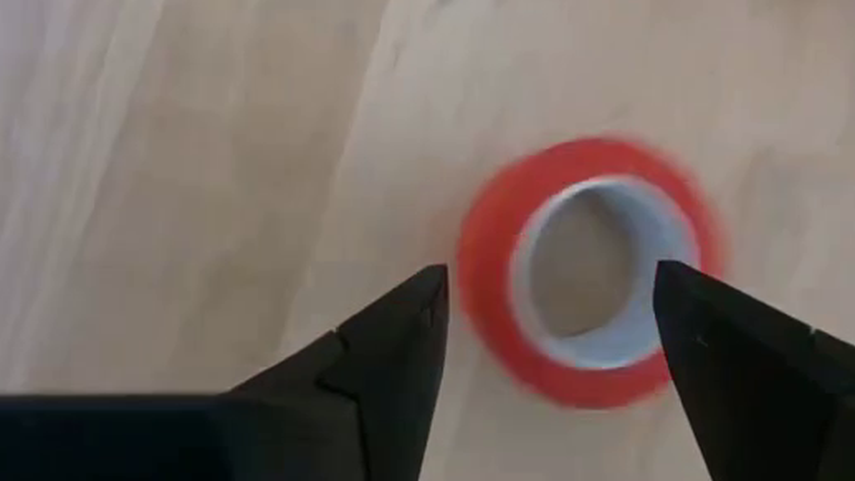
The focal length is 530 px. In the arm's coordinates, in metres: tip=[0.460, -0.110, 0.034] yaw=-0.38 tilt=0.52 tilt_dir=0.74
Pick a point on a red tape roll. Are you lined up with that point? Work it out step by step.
Red tape roll: pixel (587, 271)
Spot straight below the gripper: (537, 279)
Offset right in the picture: about 0.022 m
Offset up in the picture: about 0.000 m
Picture right, in the arm's axes = (cos(yaw), sin(yaw)) = (cos(-0.38), sin(-0.38)) = (0.929, -0.371)
Picture up, in the arm's axes = (-sin(yaw), cos(yaw)) = (0.371, 0.929)
Move = offset right * picture right + offset up * picture up = 0.022 * (0.929, -0.371) + 0.000 * (0.371, 0.929) = (0.020, -0.008) m
Goal = tip + move = (0.460, -0.110) + (0.020, -0.008) = (0.480, -0.118) m
Distance to move = sqrt(0.020^2 + (-0.008)^2) = 0.022 m
Lined up (within 0.02 m)? 0.022 >= 0.02, so no
